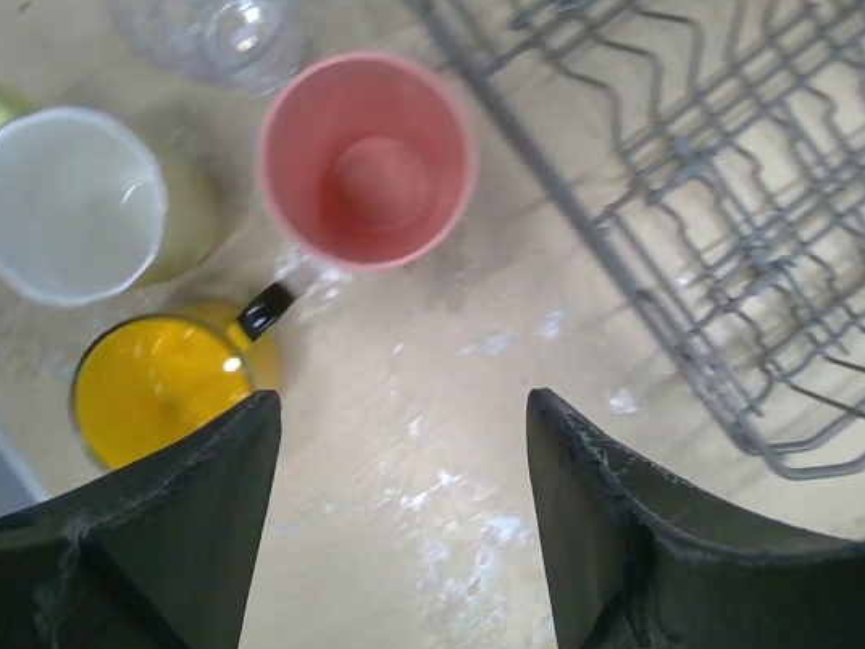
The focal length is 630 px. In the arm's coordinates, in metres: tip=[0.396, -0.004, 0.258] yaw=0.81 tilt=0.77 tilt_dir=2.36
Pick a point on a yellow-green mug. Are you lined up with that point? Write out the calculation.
Yellow-green mug: at (66, 205)
Where the gripper would land if lowered vertically: (408, 314)
Gap right in the picture ≈ -0.172 m
Gap up in the picture ≈ 0.060 m
Picture right, in the arm's axes = (cos(yaw), sin(yaw)) = (cos(0.81), sin(0.81)) = (0.689, 0.724)
Picture up, in the arm's axes = (-sin(yaw), cos(yaw)) = (-0.724, 0.689)
Move = gap right × picture right + gap up × picture up = -0.172 × (0.689, 0.724) + 0.060 × (-0.724, 0.689) = (-0.162, -0.083) m
New position = tip + move = (0.396, -0.004) + (-0.162, -0.083) = (0.234, -0.087) m
Length of the move = √((-0.162)² + (-0.083)²) = 0.182 m
Lined up (within 0.02 m)? 0.182 ≥ 0.02, so no
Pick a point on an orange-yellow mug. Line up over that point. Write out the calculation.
Orange-yellow mug: at (155, 383)
Where the gripper would land if lowered vertically: (408, 314)
Gap right in the picture ≈ -0.152 m
Gap up in the picture ≈ -0.041 m
Picture right, in the arm's axes = (cos(yaw), sin(yaw)) = (cos(0.81), sin(0.81)) = (0.689, 0.724)
Picture up, in the arm's axes = (-sin(yaw), cos(yaw)) = (-0.724, 0.689)
Move = gap right × picture right + gap up × picture up = -0.152 × (0.689, 0.724) + (-0.041) × (-0.724, 0.689) = (-0.075, -0.138) m
New position = tip + move = (0.396, -0.004) + (-0.075, -0.138) = (0.321, -0.142) m
Length of the move = √((-0.075)² + (-0.138)²) = 0.157 m
Lined up before moving (within 0.02 m)? 0.157 ≥ 0.02, so no
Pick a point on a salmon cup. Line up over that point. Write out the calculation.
Salmon cup: at (368, 157)
Where the gripper would land if lowered vertically: (408, 314)
Gap right in the picture ≈ -0.025 m
Gap up in the picture ≈ 0.095 m
Picture right, in the arm's axes = (cos(yaw), sin(yaw)) = (cos(0.81), sin(0.81)) = (0.689, 0.724)
Picture up, in the arm's axes = (-sin(yaw), cos(yaw)) = (-0.724, 0.689)
Move = gap right × picture right + gap up × picture up = -0.025 × (0.689, 0.724) + 0.095 × (-0.724, 0.689) = (-0.086, 0.047) m
New position = tip + move = (0.396, -0.004) + (-0.086, 0.047) = (0.310, 0.043) m
Length of the move = √((-0.086)² + 0.047²) = 0.098 m
Lined up before moving (within 0.02 m)? 0.098 ≥ 0.02, so no
